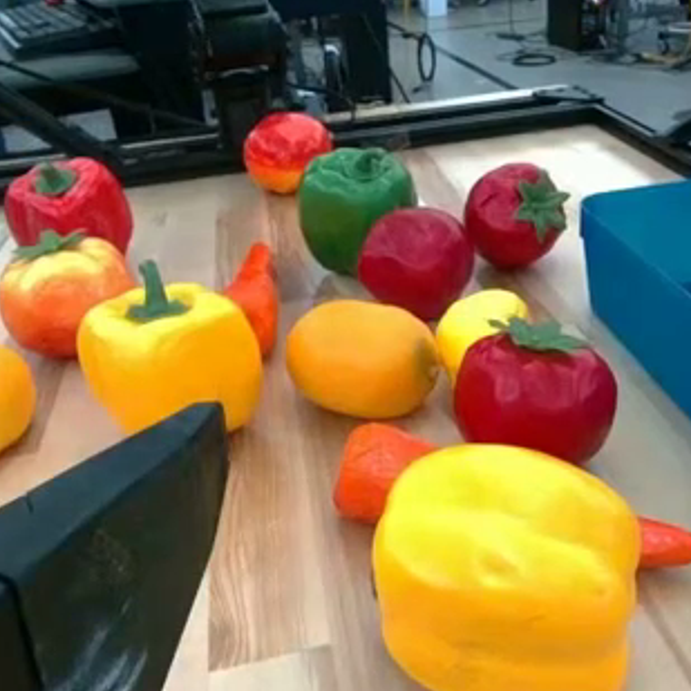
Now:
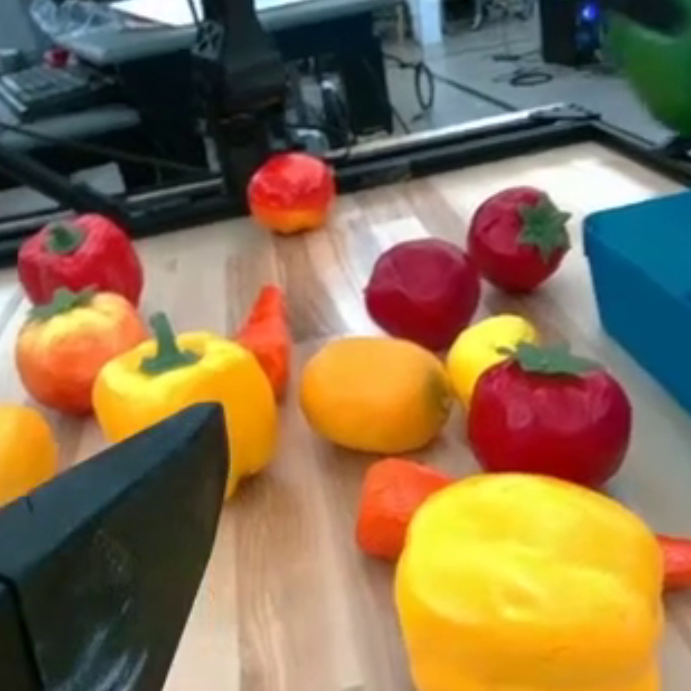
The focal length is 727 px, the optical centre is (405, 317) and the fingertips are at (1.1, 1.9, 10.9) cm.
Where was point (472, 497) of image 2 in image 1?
[455, 466]
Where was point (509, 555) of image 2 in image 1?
[490, 525]
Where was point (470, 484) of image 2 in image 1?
[453, 453]
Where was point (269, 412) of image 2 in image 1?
[255, 369]
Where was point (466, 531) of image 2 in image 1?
[447, 499]
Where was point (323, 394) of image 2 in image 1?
[309, 355]
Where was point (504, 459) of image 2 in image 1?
[488, 431]
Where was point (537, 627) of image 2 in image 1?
[513, 596]
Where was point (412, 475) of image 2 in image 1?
[395, 441]
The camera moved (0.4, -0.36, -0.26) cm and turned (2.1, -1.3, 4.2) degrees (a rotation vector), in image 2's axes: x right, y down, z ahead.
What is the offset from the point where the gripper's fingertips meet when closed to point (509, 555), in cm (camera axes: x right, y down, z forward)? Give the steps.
Match in image 1: (490, 525)
Lens distortion: small
Corrected for the turn = (490, 525) rotated by (-2.1, 1.3, -4.2) degrees = (524, 547)
Disparity in x = 524 - 509 = 15 px
Pixels from centre = 524 - 405 = 119 px
Depth = (focal length * move right - pixels from centre * move ahead) / disparity = (727 * 0.4 - 119 * (-0.26)) / 15 = (290.8 - (-30.94)) / 15 = 321.74 / 15 = 21.4 cm
Right of the camera = (x - centre x) * depth / focal length = (509 - 405) * 21.4 / 727 = 3.1 cm
Down from the camera = (y - centre y) * depth / focal length = (555 - 317) * 21.4 / 727 = 7.0 cm
Offset = (right, down, depth) - fingertips = (3.1, 7.0, 21.4) - (1.1, 1.9, 10.9) = (2.0, 5.1, 10.5) cm
Is that point where the fingertips would close? no
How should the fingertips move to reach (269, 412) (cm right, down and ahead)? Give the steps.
Match in image 1: (255, 369)
Lens distortion: small
Corrected for the turn = (255, 369) rotated by (-2.1, 1.3, -4.2) degrees = (277, 406)
Disparity in x = 277 - 269 = 8 px, too small to triangulate
Depth by eye: about 34.9 cm
Right of the camera = (x - centre x) * depth / focal length = (269 - 405) * 34.9 / 727 = -6.5 cm
Down from the camera = (y - centre y) * depth / focal length = (412 - 317) * 34.9 / 727 = 4.6 cm
Offset = (right, down, depth) - fingertips = (-6.5, 4.6, 34.9) - (1.1, 1.9, 10.9) = (-7.6, 2.7, 24.0) cm
Is that point where the fingertips would close? no
